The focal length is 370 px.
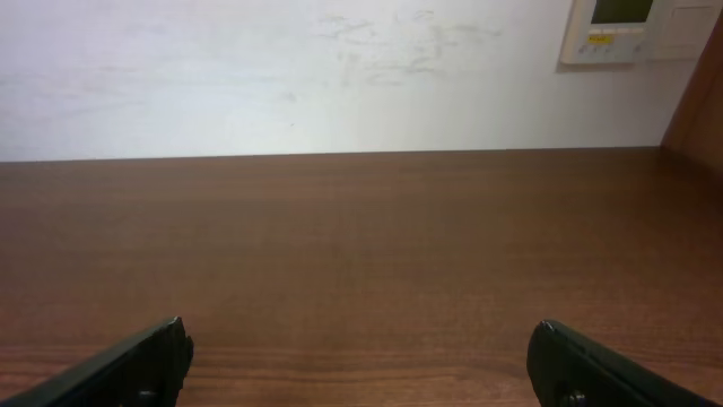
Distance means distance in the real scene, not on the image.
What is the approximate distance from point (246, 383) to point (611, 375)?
0.259 meters

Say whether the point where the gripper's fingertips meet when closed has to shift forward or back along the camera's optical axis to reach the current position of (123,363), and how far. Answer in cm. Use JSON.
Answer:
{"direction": "back", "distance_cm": 2.5}

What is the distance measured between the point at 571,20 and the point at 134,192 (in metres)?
0.678

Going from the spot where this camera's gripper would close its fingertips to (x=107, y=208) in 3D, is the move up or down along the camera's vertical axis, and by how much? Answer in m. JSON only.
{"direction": "up", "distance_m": 0.026}

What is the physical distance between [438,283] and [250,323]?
17.8 cm

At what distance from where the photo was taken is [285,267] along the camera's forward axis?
378 mm

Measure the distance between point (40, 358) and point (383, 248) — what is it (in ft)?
1.022

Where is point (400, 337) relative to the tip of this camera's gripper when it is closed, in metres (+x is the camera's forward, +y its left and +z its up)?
(0.205, -0.035, -0.076)

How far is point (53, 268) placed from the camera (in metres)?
0.381

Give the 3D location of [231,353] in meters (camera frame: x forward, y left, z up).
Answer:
(0.290, 0.101, -0.120)

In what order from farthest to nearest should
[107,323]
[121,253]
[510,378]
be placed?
[121,253] > [107,323] > [510,378]

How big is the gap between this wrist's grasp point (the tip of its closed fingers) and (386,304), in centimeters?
24.4

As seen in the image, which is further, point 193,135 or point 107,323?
point 193,135

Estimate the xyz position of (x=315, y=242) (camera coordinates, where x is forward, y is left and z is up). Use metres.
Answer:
(0.413, 0.048, -0.045)

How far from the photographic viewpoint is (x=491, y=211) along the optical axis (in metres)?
0.462

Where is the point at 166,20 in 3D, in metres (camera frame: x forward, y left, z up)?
(0.516, 0.272, 0.258)

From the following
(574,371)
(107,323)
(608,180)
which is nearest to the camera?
(574,371)

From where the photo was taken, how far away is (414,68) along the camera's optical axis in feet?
1.834

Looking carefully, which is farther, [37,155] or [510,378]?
[37,155]

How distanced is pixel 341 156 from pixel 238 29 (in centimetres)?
24.1

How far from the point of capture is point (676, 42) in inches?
21.85

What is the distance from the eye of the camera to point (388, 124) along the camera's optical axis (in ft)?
1.981

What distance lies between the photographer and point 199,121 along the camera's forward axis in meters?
0.590

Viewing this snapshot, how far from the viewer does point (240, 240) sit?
420 mm

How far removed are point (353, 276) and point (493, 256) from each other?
151mm

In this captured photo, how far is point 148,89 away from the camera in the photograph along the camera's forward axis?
562mm
